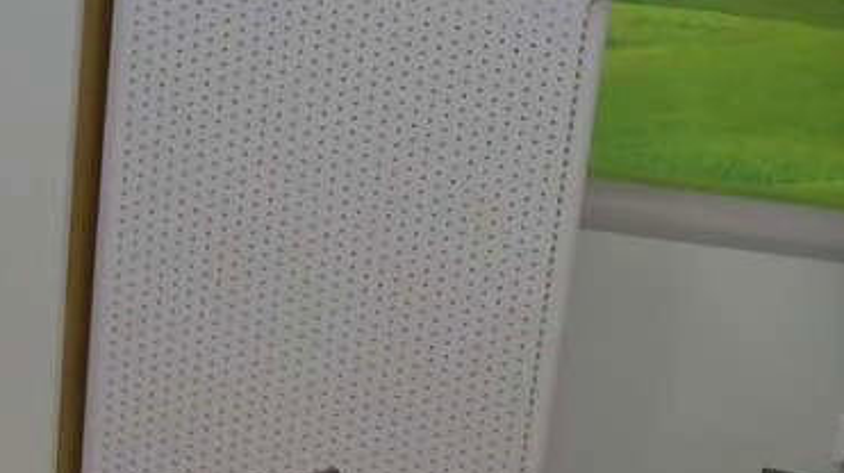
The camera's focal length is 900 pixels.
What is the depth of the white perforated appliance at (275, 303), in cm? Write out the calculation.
Real size ≈ 54.0 cm
Edge pixels: (96, 281), (559, 338)
Apparent size = √((559 - 96)² + (338 - 281)²) = 466 px
Distance = focal length · real size / apparent size = 900 · 54.0 / 466 = 104.3 cm
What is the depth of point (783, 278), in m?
1.483
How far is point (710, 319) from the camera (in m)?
1.501
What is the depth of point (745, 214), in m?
1.471
